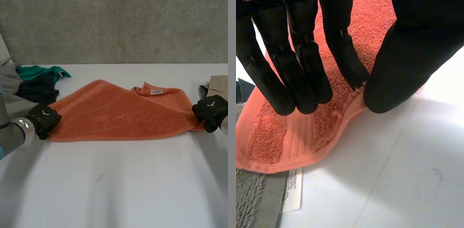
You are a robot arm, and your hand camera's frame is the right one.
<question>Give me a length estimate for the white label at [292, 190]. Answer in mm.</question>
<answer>30</answer>
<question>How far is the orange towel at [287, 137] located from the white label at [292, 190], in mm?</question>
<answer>41</answer>
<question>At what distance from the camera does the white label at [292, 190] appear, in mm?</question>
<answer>142</answer>
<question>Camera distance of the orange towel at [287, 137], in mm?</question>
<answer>154</answer>
